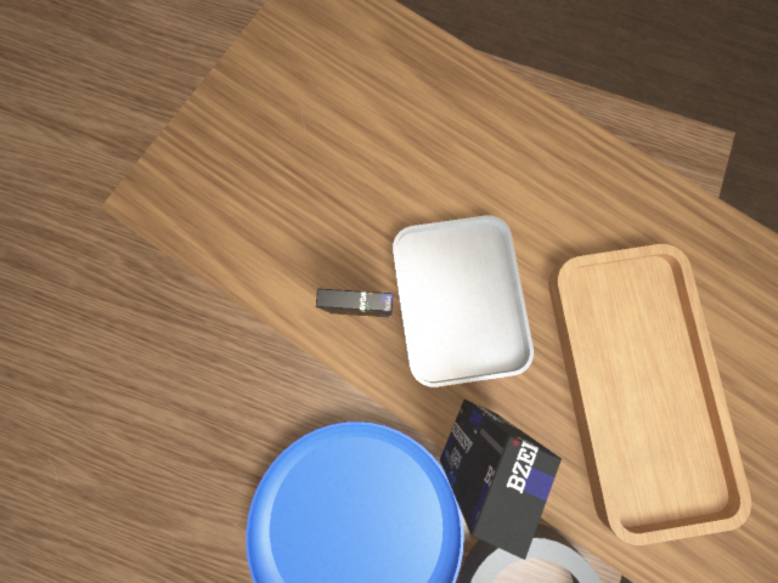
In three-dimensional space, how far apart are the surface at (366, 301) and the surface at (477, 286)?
11 cm.

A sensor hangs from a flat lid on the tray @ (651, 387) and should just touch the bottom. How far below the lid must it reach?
1 cm.

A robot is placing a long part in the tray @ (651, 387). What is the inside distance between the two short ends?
20 cm.

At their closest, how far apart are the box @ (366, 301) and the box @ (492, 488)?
9 cm.

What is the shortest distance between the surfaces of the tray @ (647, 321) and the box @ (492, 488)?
6 cm.

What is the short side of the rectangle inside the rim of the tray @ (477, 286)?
9 cm.

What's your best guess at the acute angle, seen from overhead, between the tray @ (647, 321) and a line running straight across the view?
81 deg.

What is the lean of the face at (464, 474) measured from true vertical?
0 deg.

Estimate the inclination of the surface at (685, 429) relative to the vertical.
90 deg.

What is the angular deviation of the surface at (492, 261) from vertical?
90 deg.

